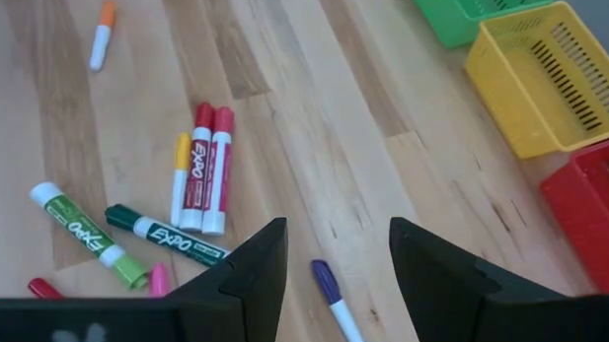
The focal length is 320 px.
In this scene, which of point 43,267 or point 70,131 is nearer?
point 43,267

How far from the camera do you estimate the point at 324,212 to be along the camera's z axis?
0.29 meters

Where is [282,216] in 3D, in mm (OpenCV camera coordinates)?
(-20, 41, 290)

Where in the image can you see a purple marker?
(335,302)

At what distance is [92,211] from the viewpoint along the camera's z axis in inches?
10.89

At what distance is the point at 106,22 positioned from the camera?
0.34m

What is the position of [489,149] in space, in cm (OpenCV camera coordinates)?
(19.5, -2.3, 33.4)

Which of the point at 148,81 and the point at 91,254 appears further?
the point at 148,81

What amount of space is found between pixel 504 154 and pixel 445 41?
14.4 centimetres

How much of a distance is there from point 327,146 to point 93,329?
28.9 centimetres

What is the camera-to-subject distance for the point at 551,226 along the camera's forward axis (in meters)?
0.31

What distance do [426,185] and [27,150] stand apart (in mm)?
374

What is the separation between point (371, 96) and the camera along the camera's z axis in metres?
0.34

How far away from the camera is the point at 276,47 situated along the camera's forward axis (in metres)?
0.35

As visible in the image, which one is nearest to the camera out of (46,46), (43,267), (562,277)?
(43,267)

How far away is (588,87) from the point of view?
33.4 centimetres

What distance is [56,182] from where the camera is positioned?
0.927 feet

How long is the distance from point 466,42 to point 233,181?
296 millimetres
